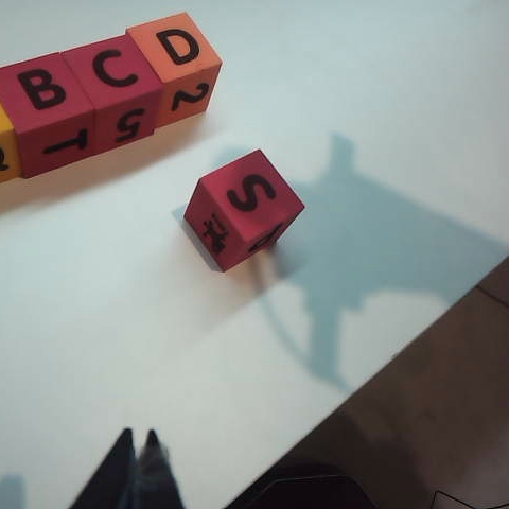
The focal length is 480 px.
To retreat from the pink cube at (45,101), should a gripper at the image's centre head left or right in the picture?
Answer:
right
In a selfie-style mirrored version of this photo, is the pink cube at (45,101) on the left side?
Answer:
no
